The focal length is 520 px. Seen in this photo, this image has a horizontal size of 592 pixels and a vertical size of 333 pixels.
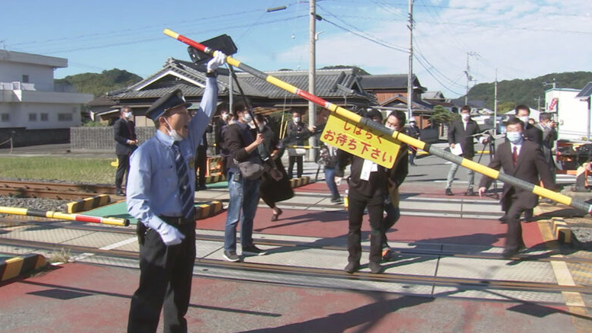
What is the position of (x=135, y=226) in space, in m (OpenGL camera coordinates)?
(-2.39, -0.90, -7.88)

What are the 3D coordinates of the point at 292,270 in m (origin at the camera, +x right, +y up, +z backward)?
(-0.04, -1.14, -5.73)

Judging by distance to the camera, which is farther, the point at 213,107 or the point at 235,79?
the point at 235,79

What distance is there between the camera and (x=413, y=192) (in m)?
11.6

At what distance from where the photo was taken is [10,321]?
4.24 metres

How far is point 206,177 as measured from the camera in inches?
502

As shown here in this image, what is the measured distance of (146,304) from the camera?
347 cm

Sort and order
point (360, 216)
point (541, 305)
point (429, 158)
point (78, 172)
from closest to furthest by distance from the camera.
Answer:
point (541, 305) → point (360, 216) → point (78, 172) → point (429, 158)

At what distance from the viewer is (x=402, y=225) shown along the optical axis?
26.7 feet

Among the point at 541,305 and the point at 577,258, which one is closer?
the point at 541,305

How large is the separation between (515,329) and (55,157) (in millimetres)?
14987

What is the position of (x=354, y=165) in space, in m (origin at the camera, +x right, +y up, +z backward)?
(0.62, 0.01, -5.55)

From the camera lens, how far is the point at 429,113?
46.0 meters

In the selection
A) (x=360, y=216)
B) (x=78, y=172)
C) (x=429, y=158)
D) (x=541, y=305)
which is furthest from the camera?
(x=429, y=158)

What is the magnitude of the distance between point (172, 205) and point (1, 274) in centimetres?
277

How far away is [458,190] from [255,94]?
17120 mm

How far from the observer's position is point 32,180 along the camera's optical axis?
13588mm

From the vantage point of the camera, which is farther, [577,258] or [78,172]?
[78,172]

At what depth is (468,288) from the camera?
202 inches

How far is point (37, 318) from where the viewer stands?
432 centimetres

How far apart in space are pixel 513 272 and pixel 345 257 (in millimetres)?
1880

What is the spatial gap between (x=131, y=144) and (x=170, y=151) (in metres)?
7.12

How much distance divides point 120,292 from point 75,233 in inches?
115
